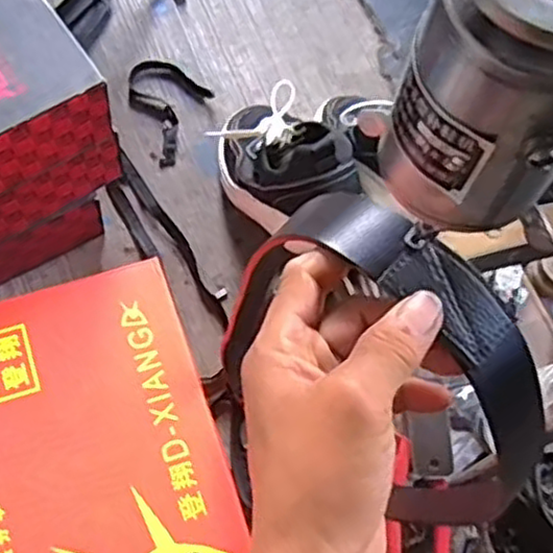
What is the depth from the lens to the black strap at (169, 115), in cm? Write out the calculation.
Edge pixels: (206, 86), (160, 167)
Physical span parallel to the image plane ≈ 10.7 cm
Span in pixels = sqrt((206 - 160)^2 + (167 - 86)^2) = 93 px
Focal length ≈ 740 px
Distance from the camera = focal length * physical span / span in pixels = 740 * 10.7 / 93 = 85.1 cm
